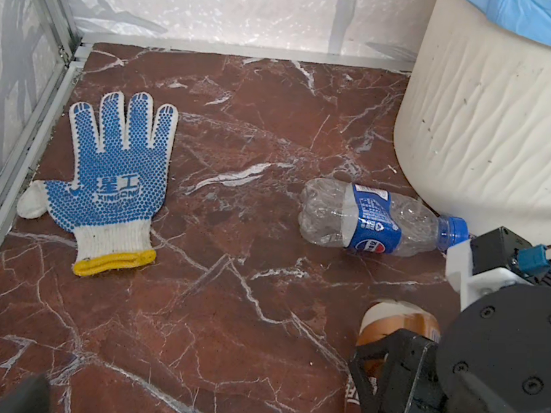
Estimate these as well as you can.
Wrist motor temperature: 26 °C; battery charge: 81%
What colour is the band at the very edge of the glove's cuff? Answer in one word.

Yellow

distance from camera to the spot at pixel (170, 193)? I need it in cm. Use a full sentence.

The camera sees the spot at pixel (170, 193) at a depth of 43.6 centimeters.

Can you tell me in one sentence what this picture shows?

A blue and white work glove and a clear plastic bottle lie on a reddish-brown marble-patterned floor beside a white bin, with another bottle and parts of a robot gripper at the lower right.

Guess how far the spot at pixel (275, 225) is from the lens. I need it in cm. Use a full sentence.

The distance from the camera to the spot at pixel (275, 225) is 43.0 centimeters.

distance from the spot at pixel (515, 156) to the blue-label bottle at (369, 224)? I need it in cm. Use a full sentence.

The actual distance between the spot at pixel (515, 156) and the blue-label bottle at (369, 224) is close to 12.4 centimeters.

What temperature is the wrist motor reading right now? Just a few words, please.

26 °C

I need to know which is nearer the camera, the spot at pixel (29, 150) or the blue-label bottle at (369, 224). Use a full sentence.

Comparing how far the spot at pixel (29, 150) and the blue-label bottle at (369, 224) are from the camera, the nearer is the blue-label bottle at (369, 224).

